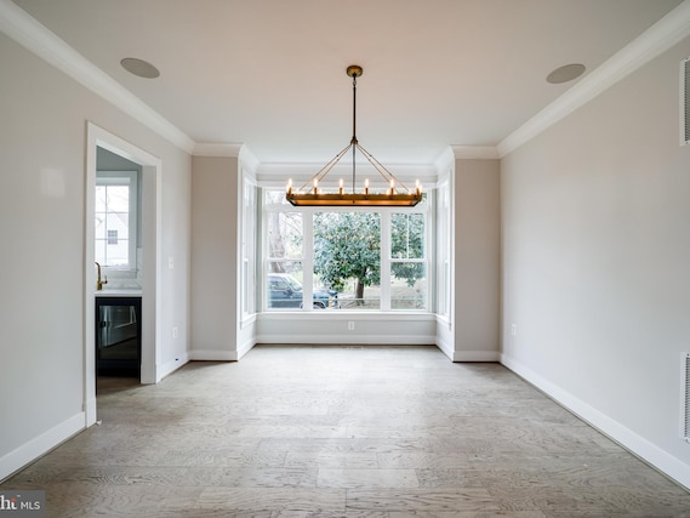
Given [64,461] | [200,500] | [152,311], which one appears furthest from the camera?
[152,311]

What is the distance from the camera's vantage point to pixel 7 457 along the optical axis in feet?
6.85

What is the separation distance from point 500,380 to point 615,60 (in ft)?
9.90

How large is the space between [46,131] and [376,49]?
2240 millimetres

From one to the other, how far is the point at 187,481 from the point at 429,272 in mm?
4076

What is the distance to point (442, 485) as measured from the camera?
202 centimetres

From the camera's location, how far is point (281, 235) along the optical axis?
216 inches

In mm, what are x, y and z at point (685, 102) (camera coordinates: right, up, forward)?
(1970, 903, 2028)

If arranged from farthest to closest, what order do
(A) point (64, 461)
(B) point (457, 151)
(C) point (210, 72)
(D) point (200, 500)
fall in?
(B) point (457, 151) → (C) point (210, 72) → (A) point (64, 461) → (D) point (200, 500)

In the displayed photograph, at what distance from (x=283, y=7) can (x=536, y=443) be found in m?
3.24

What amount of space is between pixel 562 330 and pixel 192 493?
10.3 ft

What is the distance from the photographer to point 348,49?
93.5 inches

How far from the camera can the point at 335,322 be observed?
5.33m

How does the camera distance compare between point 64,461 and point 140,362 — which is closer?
point 64,461

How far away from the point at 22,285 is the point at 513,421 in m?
3.57

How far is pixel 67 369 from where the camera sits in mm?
2542

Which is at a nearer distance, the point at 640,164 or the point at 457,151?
the point at 640,164

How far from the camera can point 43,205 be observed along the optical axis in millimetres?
2330

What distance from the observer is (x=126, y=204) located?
4.49 meters

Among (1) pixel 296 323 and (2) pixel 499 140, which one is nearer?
(2) pixel 499 140

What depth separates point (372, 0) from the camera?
1936 mm

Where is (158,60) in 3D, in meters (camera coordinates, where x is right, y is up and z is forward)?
(-1.34, 1.42, 2.56)

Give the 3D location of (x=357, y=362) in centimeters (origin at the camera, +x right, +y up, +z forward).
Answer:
(15, -129, 443)
